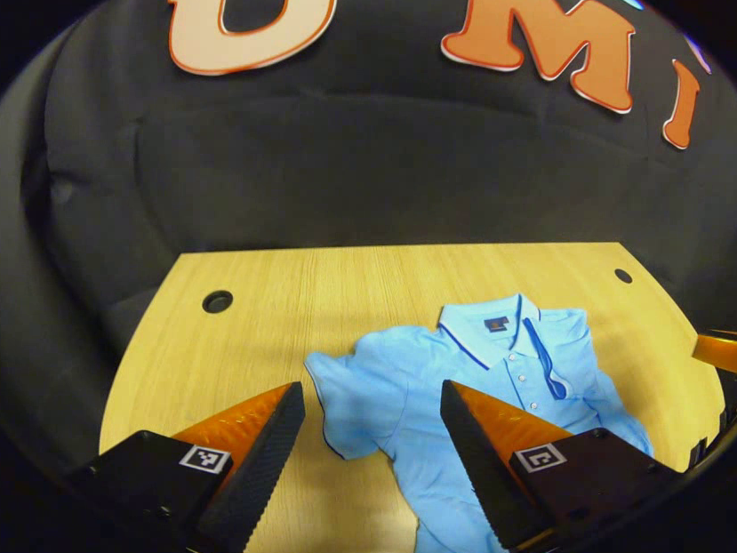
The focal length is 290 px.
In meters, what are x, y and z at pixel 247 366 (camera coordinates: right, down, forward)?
(-0.153, 0.131, 0.321)

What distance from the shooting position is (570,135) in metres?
0.324

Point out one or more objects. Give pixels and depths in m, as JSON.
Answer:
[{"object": "wooden table", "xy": [264, 314], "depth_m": 0.392}]

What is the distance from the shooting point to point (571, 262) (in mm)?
477

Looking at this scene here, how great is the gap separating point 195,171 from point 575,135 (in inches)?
25.07

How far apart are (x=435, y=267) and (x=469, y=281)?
0.066 metres

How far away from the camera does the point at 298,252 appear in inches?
19.69

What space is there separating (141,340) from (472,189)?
598mm

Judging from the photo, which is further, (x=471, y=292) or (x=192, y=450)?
(x=471, y=292)

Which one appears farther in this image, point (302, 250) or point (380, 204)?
point (302, 250)

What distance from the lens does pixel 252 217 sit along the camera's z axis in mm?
455

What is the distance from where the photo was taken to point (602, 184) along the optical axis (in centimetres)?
39.3

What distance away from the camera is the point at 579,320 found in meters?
0.357

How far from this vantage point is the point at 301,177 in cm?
40.1

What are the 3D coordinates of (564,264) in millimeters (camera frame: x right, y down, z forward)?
(395, -24, 474)

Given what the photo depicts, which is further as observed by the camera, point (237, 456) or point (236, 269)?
point (236, 269)

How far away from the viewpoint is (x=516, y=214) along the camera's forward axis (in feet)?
1.528

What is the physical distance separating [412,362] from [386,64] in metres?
0.430
